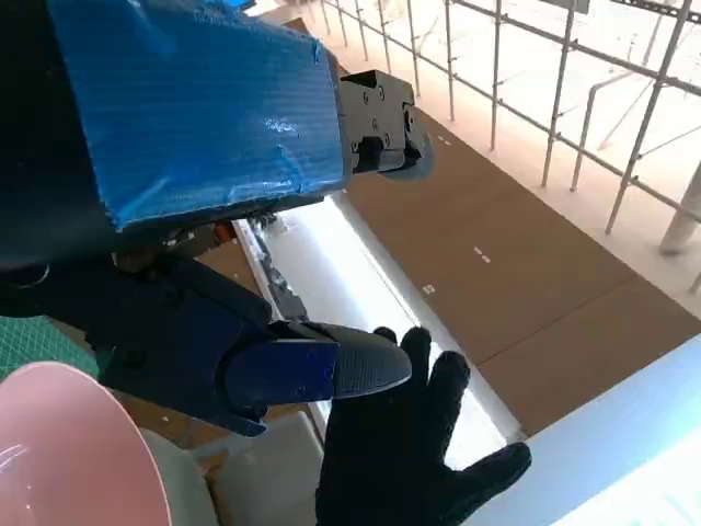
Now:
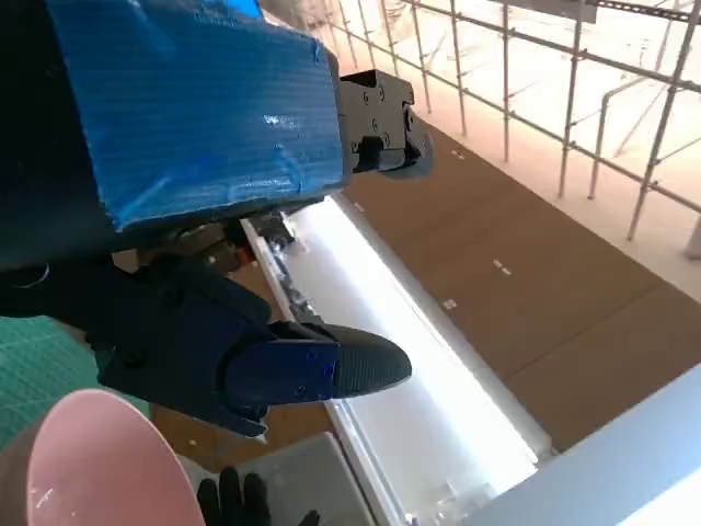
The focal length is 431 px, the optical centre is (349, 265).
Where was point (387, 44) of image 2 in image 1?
[378, 24]
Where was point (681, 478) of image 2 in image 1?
[640, 463]
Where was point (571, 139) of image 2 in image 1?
[556, 130]
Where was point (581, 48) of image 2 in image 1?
[571, 39]
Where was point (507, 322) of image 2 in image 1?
[484, 309]
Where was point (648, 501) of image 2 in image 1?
[608, 485]
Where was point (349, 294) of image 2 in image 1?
[330, 276]
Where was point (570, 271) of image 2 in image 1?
[548, 261]
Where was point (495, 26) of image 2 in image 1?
[488, 11]
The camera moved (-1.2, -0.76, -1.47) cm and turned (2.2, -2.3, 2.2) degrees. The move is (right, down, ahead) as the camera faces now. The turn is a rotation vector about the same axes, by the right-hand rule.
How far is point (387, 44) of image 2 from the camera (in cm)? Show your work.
In image 1: (378, 24)
Lens distortion: small
With the camera's turn undone = (378, 24) rotated by (-2.2, 2.3, -2.2) degrees = (386, 43)
Disparity in x = 386 - 387 = -1 px, too small to triangulate
Depth by eye ≈ 428.8 cm
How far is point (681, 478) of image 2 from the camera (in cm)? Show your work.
In image 1: (640, 463)
Lens distortion: small
With the camera's turn undone = (640, 463) rotated by (-2.2, 2.3, -2.2) degrees = (680, 477)
Disparity in x = 680 - 681 = -1 px, too small to triangulate
Depth by eye ≈ 83.0 cm
